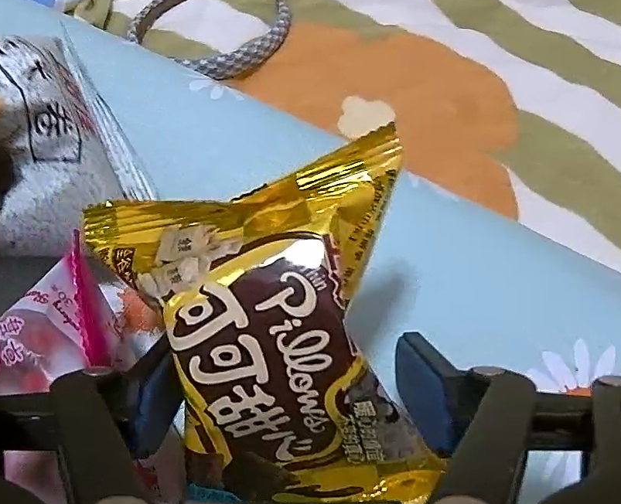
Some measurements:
When pixel (615, 372) and pixel (248, 277) are compared by camera distance, the farther is pixel (615, 372).
From the look of it, pixel (595, 170) is forty-four centimetres from the camera.
Looking through the camera, pixel (486, 229) is about twenty-one centimetres away.
Pixel (22, 200) is at a depth of sixteen centimetres.
From the lens, pixel (515, 77) is about forty-nine centimetres away.
